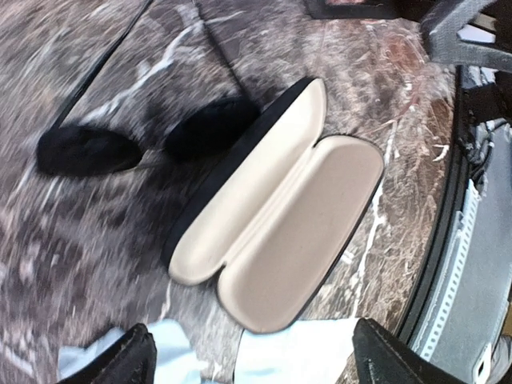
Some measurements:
1. sideways offset the case at (280,232) vs gripper
No need to be exact.
2 centimetres right
2. How much does the wrist need to advance for the fingertips to be even with the case at (280,232)? No need to be exact.
10 centimetres
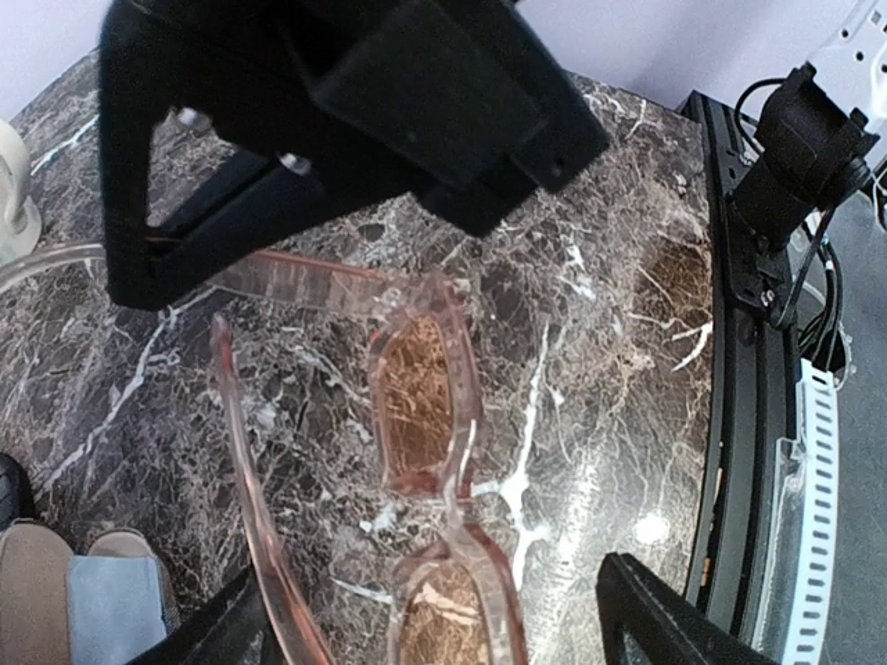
3. sideways offset the sunglasses at (417,403) vs gripper
No need to be exact.
1 centimetre left
4. How much does the wrist need to advance for the fingertips to be even with the sunglasses at (417,403)? No need to be exact.
15 centimetres
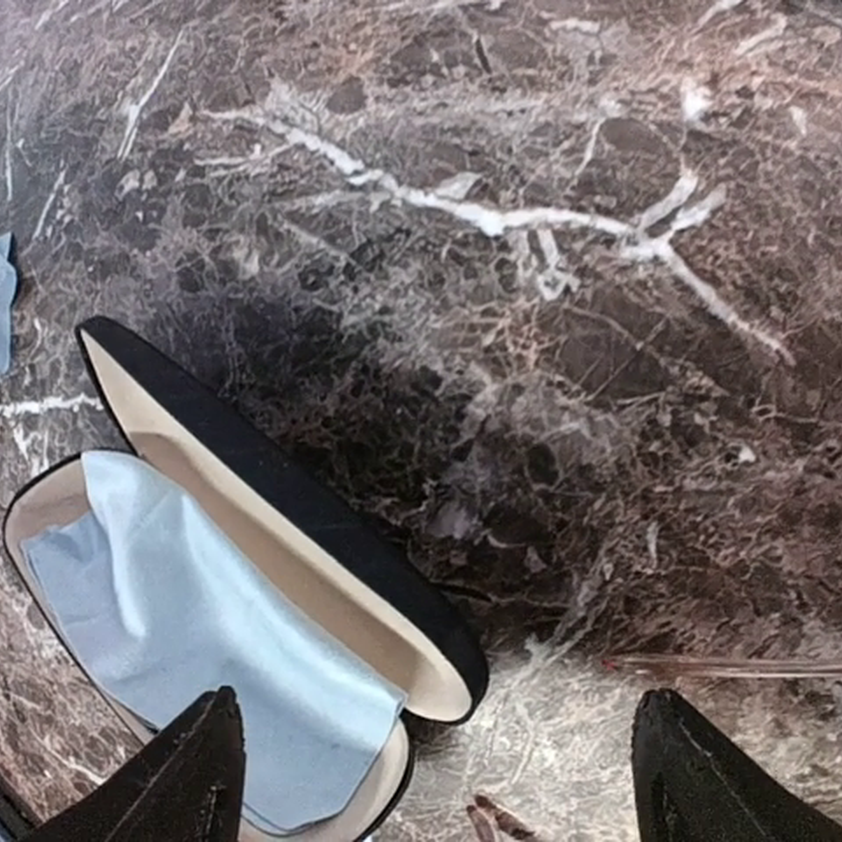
5. sideways offset the flat pale-blue cloth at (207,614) vs gripper
No need to be exact.
7 centimetres left
6. How much does the wrist need to advance for the fingertips to be even with the flat pale-blue cloth? No need to be exact.
6 centimetres
